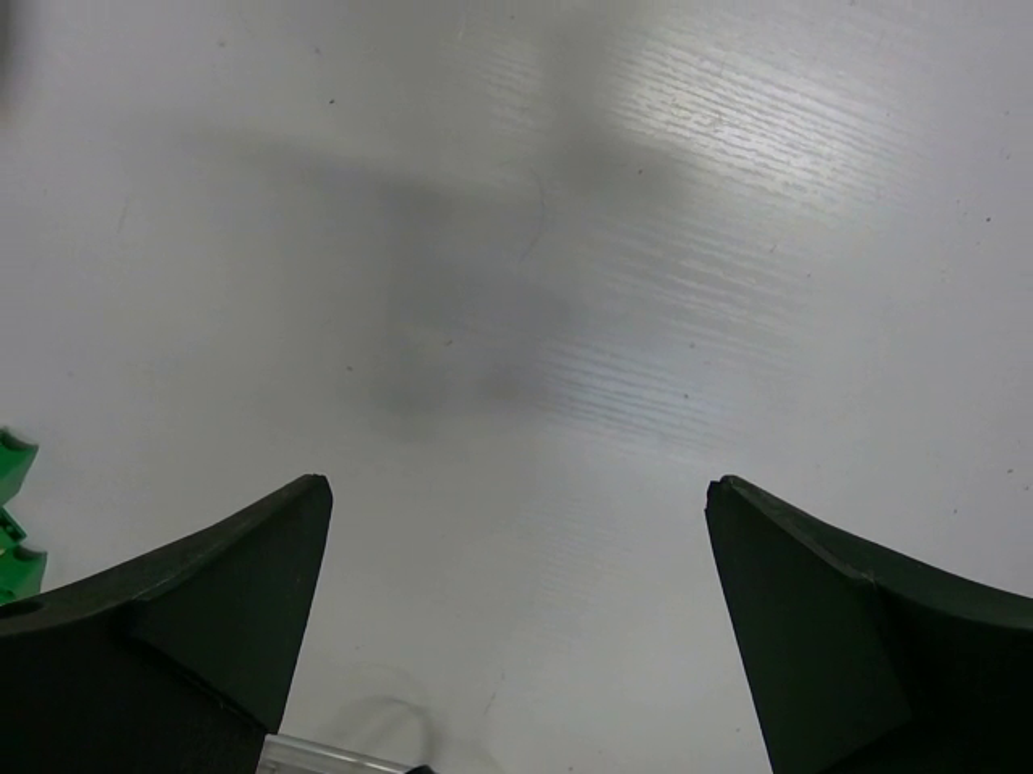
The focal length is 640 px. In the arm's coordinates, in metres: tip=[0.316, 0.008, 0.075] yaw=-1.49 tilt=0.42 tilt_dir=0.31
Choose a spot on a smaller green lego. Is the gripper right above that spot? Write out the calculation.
Smaller green lego: at (23, 565)
Spot straight below the gripper: (543, 341)
Offset right in the image ≈ -0.245 m
Offset up in the image ≈ -0.119 m
Image right, in the arm's axes = (cos(yaw), sin(yaw)) = (cos(-1.49), sin(-1.49)) = (0.081, -0.997)
Image up, in the arm's axes = (-sin(yaw), cos(yaw)) = (0.997, 0.081)
Move = offset right * image right + offset up * image up = -0.245 * (0.081, -0.997) + (-0.119) * (0.997, 0.081) = (-0.138, 0.235) m
Target = tip + move = (0.316, 0.008) + (-0.138, 0.235) = (0.178, 0.243) m
Distance to move = sqrt((-0.138)^2 + 0.235^2) = 0.273 m
Lined up (within 0.02 m)? 0.273 >= 0.02, so no
